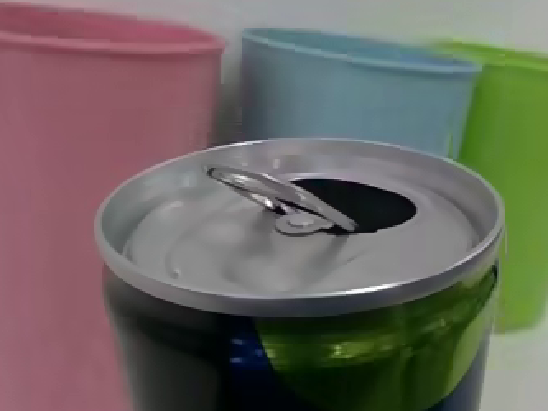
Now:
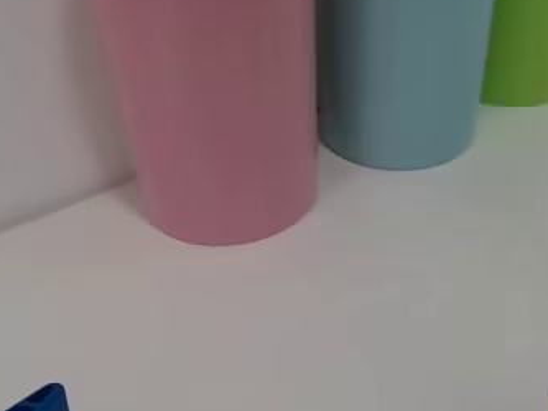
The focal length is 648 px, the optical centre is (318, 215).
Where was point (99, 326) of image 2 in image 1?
out of view
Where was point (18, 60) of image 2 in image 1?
out of view
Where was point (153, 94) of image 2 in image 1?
out of view
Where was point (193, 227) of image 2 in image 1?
out of view
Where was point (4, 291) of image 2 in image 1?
out of view
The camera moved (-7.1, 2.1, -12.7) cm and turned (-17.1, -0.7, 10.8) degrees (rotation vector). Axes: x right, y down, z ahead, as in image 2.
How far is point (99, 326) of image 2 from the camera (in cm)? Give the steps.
Same point in image 1: out of view, so can't triangulate
Estimated depth ≈ 44.4 cm
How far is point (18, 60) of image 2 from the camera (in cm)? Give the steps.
Same point in image 1: out of view, so can't triangulate
Estimated depth ≈ 48.1 cm
